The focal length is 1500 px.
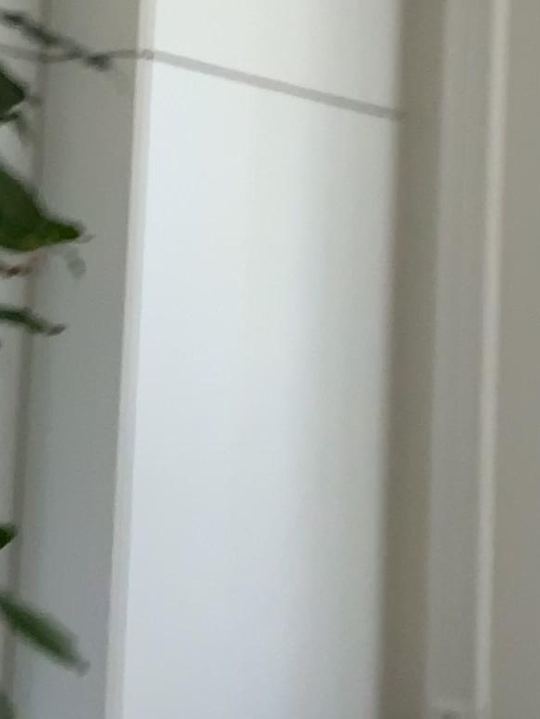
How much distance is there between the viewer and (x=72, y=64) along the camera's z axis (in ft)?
9.28

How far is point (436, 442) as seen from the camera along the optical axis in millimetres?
3657

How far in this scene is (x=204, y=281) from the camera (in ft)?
10.1

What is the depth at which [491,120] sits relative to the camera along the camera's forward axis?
359 cm

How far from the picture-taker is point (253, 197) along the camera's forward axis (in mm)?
3230

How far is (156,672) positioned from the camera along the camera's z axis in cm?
302

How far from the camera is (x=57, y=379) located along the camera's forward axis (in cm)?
286

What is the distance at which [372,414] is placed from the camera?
3.69 m

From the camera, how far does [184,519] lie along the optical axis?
10.1 ft
